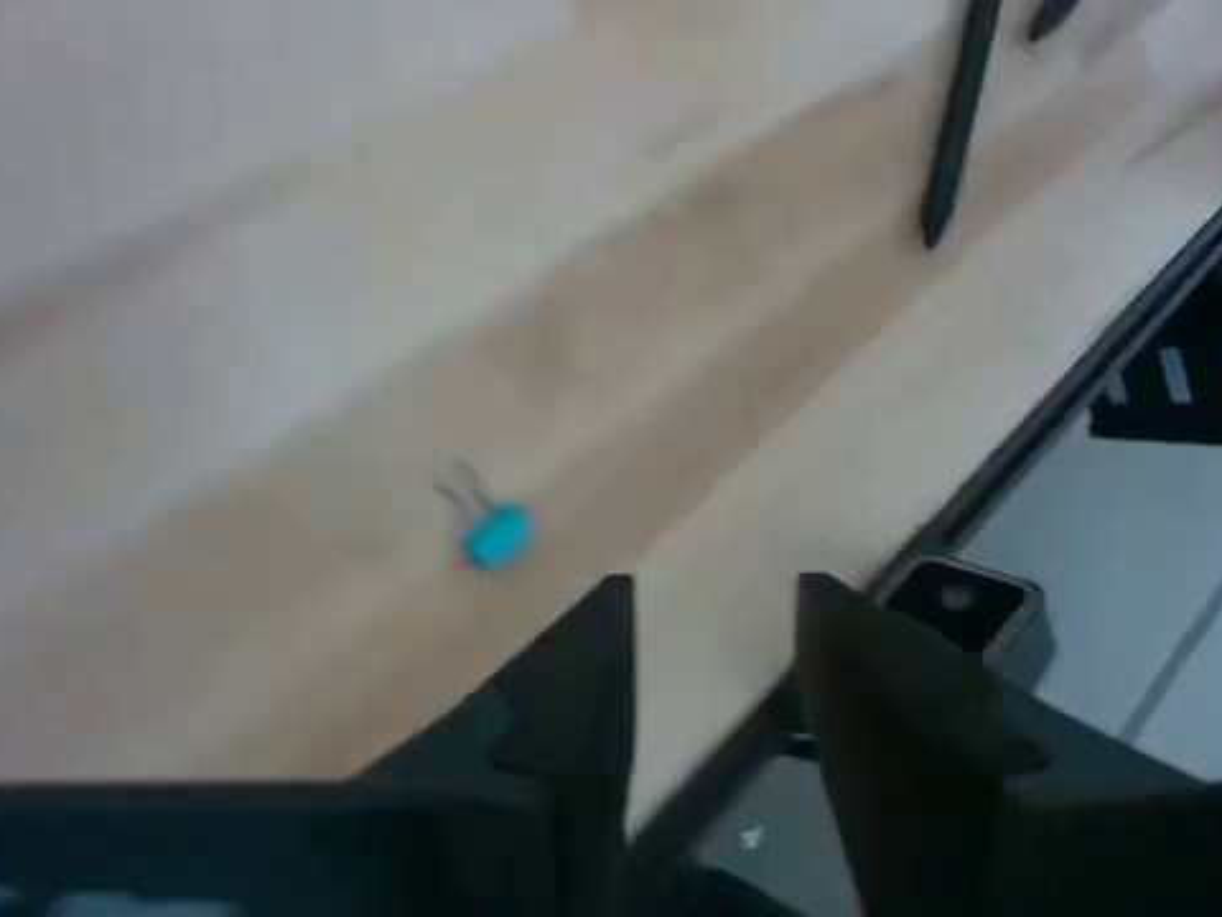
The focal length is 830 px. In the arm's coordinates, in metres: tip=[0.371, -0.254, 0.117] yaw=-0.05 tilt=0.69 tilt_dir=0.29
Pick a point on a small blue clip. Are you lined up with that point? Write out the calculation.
Small blue clip: at (497, 538)
Where the gripper would land if lowered vertically: (419, 505)
Gap right in the image ≈ 0.016 m
Gap up in the image ≈ -0.009 m
Image right, in the arm's axes = (cos(yaw), sin(yaw)) = (cos(-0.05), sin(-0.05)) = (0.999, -0.050)
Image up, in the arm's axes = (-sin(yaw), cos(yaw)) = (0.050, 0.999)
Move = gap right × image right + gap up × image up = 0.016 × (0.999, -0.050) + (-0.009) × (0.050, 0.999) = (0.016, -0.010) m
Target = tip + move = (0.371, -0.254) + (0.016, -0.010) = (0.387, -0.264) m
Length of the move = √(0.016² + (-0.010)²) = 0.019 m
Lined up (within 0.02 m)? 0.019 < 0.02, so yes
